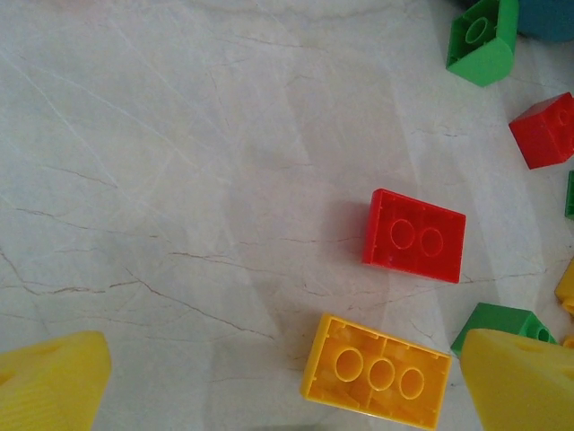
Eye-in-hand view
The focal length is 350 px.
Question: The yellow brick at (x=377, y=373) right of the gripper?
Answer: yes

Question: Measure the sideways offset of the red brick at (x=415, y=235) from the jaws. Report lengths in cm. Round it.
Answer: 6 centimeters to the right

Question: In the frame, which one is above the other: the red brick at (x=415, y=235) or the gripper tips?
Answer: the red brick at (x=415, y=235)

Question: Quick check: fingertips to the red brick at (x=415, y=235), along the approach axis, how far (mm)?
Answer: 65 millimeters

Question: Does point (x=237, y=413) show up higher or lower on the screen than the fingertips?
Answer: lower

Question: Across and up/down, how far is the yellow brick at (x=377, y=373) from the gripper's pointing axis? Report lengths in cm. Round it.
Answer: 4 centimeters to the right, 5 centimeters down

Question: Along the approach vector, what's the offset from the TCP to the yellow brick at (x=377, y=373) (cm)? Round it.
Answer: 3 centimeters

